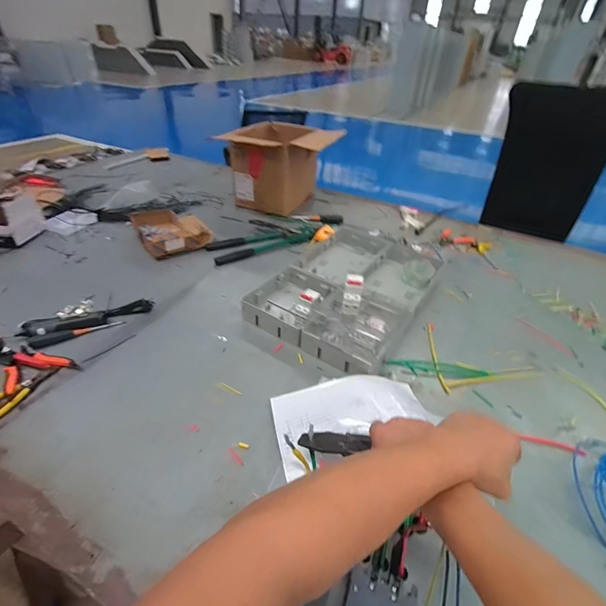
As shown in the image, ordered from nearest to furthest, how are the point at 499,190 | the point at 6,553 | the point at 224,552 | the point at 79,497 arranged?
the point at 224,552 → the point at 79,497 → the point at 6,553 → the point at 499,190

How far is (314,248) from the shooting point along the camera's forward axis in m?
1.083

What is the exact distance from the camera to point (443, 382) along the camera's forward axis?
713 millimetres

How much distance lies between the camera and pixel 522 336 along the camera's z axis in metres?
0.819

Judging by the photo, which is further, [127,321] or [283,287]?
[283,287]

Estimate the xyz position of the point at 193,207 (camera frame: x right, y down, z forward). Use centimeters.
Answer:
(-42.5, -37.0, 133.2)

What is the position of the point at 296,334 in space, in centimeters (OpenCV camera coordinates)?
(-1.4, 7.1, 77.9)

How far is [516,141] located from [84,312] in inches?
68.77

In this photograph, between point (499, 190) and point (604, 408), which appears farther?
point (499, 190)

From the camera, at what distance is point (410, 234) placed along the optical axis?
1248 millimetres

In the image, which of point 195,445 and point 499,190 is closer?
point 195,445

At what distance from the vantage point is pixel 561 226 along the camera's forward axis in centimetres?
156.9

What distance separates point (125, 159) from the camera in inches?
69.78

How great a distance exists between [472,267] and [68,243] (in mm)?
1255

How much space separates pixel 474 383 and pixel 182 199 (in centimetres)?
120.4

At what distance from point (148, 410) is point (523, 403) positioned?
2.372ft

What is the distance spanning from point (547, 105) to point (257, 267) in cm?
137.6

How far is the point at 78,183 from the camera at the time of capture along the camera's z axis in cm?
145.8

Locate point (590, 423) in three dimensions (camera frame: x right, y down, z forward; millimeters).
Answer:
(543, 228, 649)

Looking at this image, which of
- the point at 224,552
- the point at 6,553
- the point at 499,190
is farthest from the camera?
the point at 499,190

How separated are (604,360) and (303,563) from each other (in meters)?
0.886

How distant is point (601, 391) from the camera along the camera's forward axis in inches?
27.89

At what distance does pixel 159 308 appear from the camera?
0.868 m
